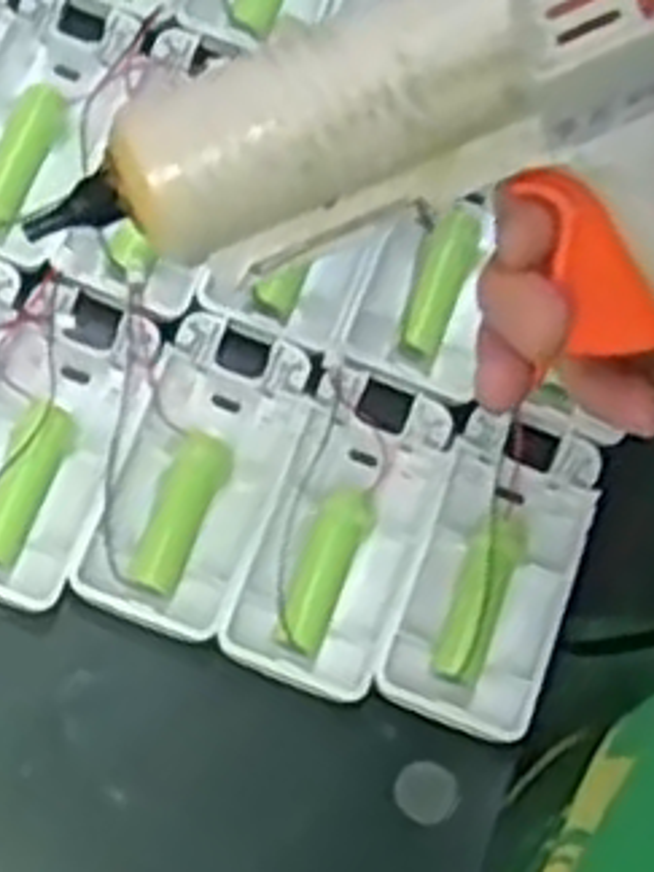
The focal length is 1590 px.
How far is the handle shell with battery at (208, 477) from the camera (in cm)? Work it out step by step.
Edge pixels: (273, 342), (158, 632)
Actual size ≈ 9.3 cm
Size in the image = √((273 - 158)² + (632 - 342)²) = 312 px
Depth = focal length × actual size / size in the image = 1590 × 9.3 / 312 = 47.4 cm
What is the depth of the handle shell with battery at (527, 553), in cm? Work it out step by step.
Edge pixels: (554, 409), (443, 725)
Actual size ≈ 9.8 cm
Size in the image = √((554 - 443)² + (725 - 409)²) = 335 px
Depth = focal length × actual size / size in the image = 1590 × 9.8 / 335 = 46.5 cm
